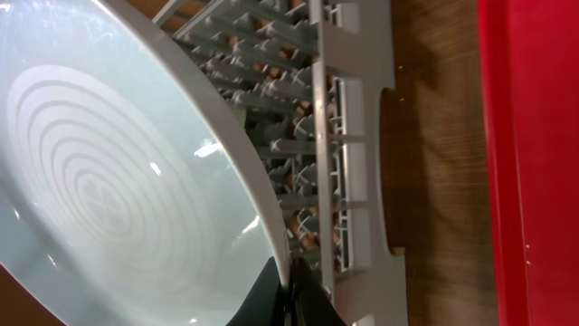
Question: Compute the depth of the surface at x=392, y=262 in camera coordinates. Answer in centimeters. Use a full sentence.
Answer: The surface at x=392, y=262 has a depth from the camera of 24.9 cm.

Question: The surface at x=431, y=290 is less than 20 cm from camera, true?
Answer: no

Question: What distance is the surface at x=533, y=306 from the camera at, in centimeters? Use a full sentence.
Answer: The range from the camera to the surface at x=533, y=306 is 20.0 cm.

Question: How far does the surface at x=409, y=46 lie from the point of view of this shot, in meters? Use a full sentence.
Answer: The distance from the camera to the surface at x=409, y=46 is 0.264 m.

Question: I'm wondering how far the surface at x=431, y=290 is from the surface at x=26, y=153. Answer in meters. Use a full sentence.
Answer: The vector from the surface at x=26, y=153 to the surface at x=431, y=290 has a length of 0.292 m.

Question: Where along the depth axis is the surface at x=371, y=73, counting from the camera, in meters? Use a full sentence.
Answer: The surface at x=371, y=73 appears at a camera distance of 0.248 m.

